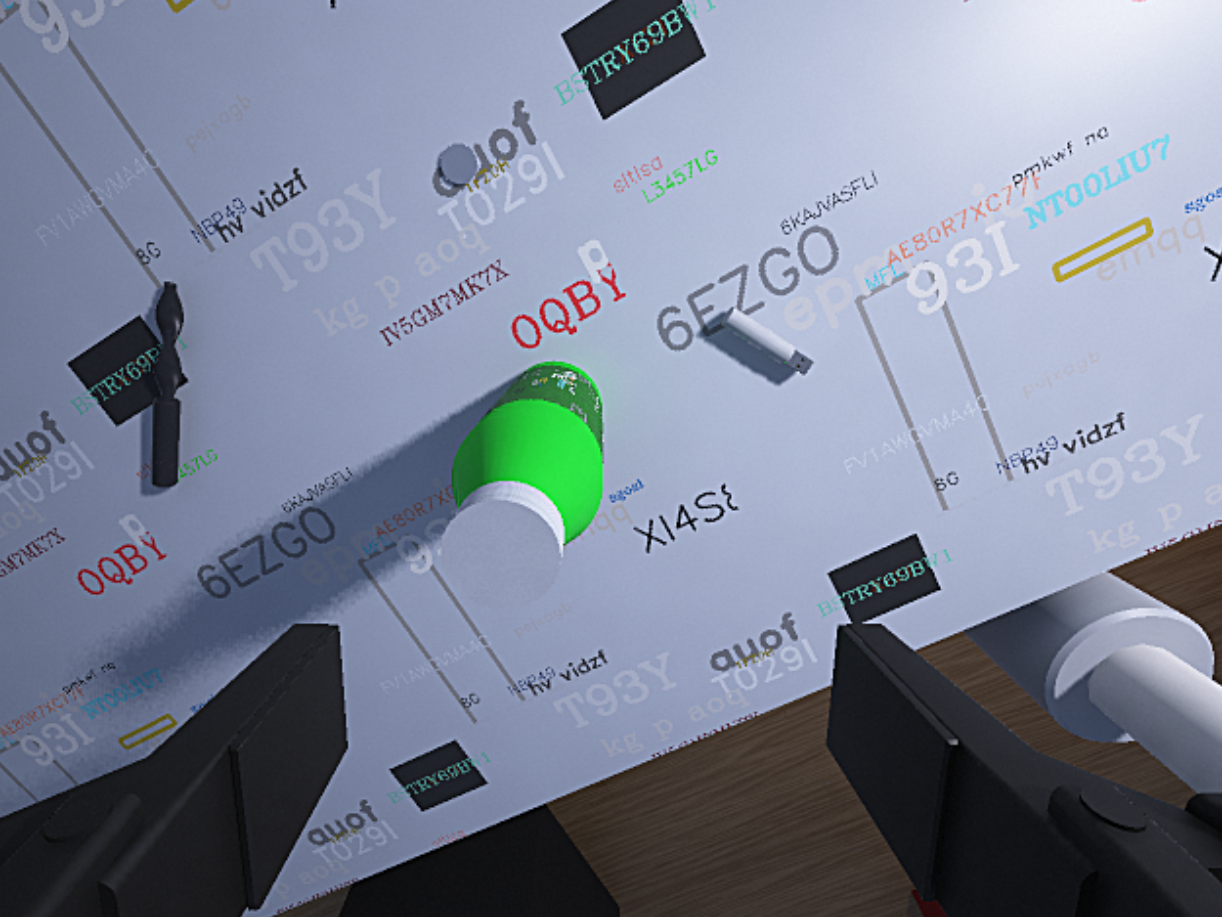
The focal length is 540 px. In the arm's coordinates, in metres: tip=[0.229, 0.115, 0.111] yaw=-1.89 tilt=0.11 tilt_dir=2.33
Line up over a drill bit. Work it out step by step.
Drill bit: at (169, 388)
Going straight down, the gripper lands at: (595, 491)
Offset right in the picture ≈ -0.227 m
Offset up in the picture ≈ 0.009 m
Picture right, in the arm's axes = (cos(yaw), sin(yaw)) = (cos(-1.89), sin(-1.89)) = (-0.314, -0.949)
Picture up, in the arm's axes = (-sin(yaw), cos(yaw)) = (0.949, -0.314)
Move = offset right × picture right + offset up × picture up = -0.227 × (-0.314, -0.949) + 0.009 × (0.949, -0.314) = (0.080, 0.213) m
New position = tip + move = (0.229, 0.115) + (0.080, 0.213) = (0.309, 0.328) m
Length of the move = √(0.080² + 0.213²) = 0.228 m
Lined up before moving (within 0.02 m)? 0.228 ≥ 0.02, so no
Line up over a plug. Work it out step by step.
Plug: at (765, 341)
Going straight down, the gripper lands at: (595, 491)
Offset right in the picture ≈ 0.083 m
Offset up in the picture ≈ 0.038 m
Picture right, in the arm's axes = (cos(yaw), sin(yaw)) = (cos(-1.89), sin(-1.89)) = (-0.314, -0.949)
Picture up, in the arm's axes = (-sin(yaw), cos(yaw)) = (0.949, -0.314)
Move = offset right × picture right + offset up × picture up = 0.083 × (-0.314, -0.949) + 0.038 × (0.949, -0.314) = (0.010, -0.091) m
New position = tip + move = (0.229, 0.115) + (0.010, -0.091) = (0.239, 0.024) m
Length of the move = √(0.010² + (-0.091)²) = 0.092 m
Lined up before moving (within 0.02 m)? 0.092 ≥ 0.02, so no
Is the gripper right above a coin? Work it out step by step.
Coin: at (460, 163)
Going straight down, the gripper lands at: (595, 491)
Offset right in the picture ≈ -0.067 m
Offset up in the picture ≈ 0.120 m
Picture right, in the arm's axes = (cos(yaw), sin(yaw)) = (cos(-1.89), sin(-1.89)) = (-0.314, -0.949)
Picture up, in the arm's axes = (-sin(yaw), cos(yaw)) = (0.949, -0.314)
Move = offset right × picture right + offset up × picture up = -0.067 × (-0.314, -0.949) + 0.120 × (0.949, -0.314) = (0.135, 0.026) m
New position = tip + move = (0.229, 0.115) + (0.135, 0.026) = (0.364, 0.141) m
Length of the move = √(0.135² + 0.026²) = 0.137 m
Lined up (within 0.02 m)? 0.137 ≥ 0.02, so no
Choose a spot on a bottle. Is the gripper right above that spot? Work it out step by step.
Bottle: at (513, 517)
Going straight down, the gripper lands at: (595, 491)
Offset right in the picture ≈ -0.019 m
Offset up in the picture ≈ 0.010 m (measured in the arm's xy plane; from this camera angle, the point appears below the landing spot)
Picture right, in the arm's axes = (cos(yaw), sin(yaw)) = (cos(-1.89), sin(-1.89)) = (-0.314, -0.949)
Picture up, in the arm's axes = (-sin(yaw), cos(yaw)) = (0.949, -0.314)
Move = offset right × picture right + offset up × picture up = -0.019 × (-0.314, -0.949) + 0.010 × (0.949, -0.314) = (0.015, 0.015) m
New position = tip + move = (0.229, 0.115) + (0.015, 0.015) = (0.244, 0.130) m
Length of the move = √(0.015² + 0.015²) = 0.021 m
Lined up (within 0.02 m)? 0.021 ≥ 0.02, so no
